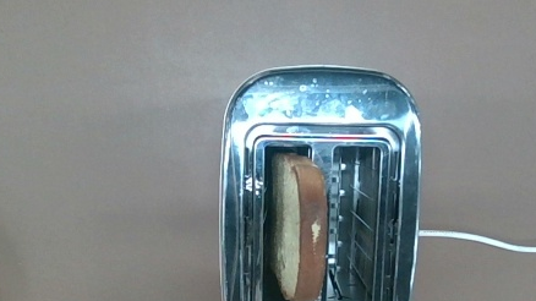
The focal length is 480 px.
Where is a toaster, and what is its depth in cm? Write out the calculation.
Position in the image: (344, 118)
Edges: (221, 221), (418, 225)
Size in pixels = √((418 − 221)² + (225 − 221)²) = 197 px
Real size ≈ 15.5 cm
Depth = focal length × real size / size in pixels = 480 × 15.5 / 197 = 37.8 cm
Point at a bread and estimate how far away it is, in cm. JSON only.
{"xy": [297, 257], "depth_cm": 32.3}
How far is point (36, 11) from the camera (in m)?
0.512
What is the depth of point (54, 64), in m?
0.521
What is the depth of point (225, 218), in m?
0.369
